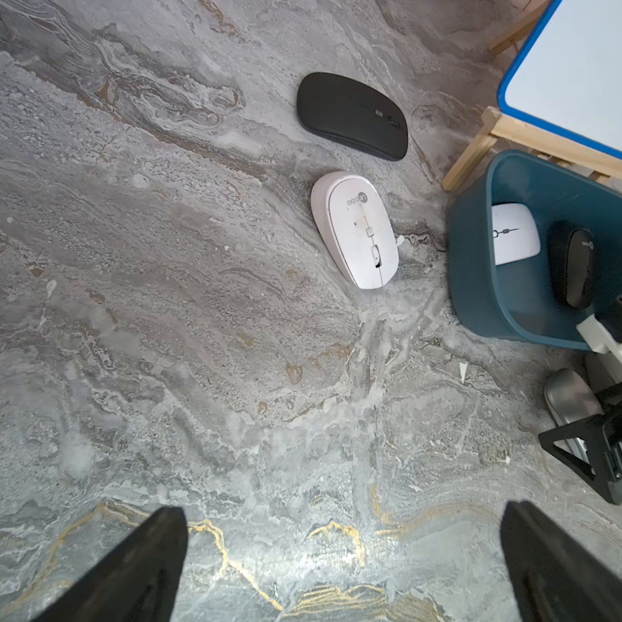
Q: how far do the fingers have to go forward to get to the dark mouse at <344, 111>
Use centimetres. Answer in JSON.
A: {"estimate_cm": 28.5}
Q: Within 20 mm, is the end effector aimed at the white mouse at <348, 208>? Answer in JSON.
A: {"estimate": false}
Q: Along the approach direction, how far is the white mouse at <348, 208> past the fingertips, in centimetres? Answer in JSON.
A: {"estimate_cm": 22.1}
